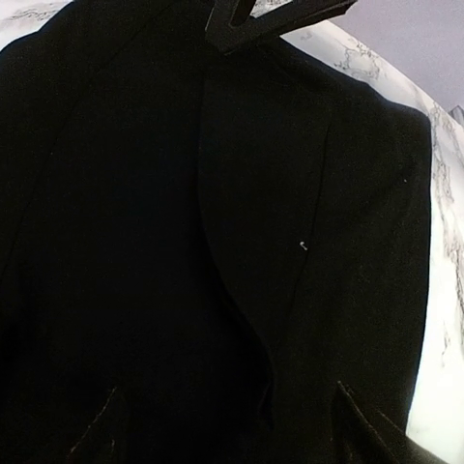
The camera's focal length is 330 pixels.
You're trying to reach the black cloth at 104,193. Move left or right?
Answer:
left
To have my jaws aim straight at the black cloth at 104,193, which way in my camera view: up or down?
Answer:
up
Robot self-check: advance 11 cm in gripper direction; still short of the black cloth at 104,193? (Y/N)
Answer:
N
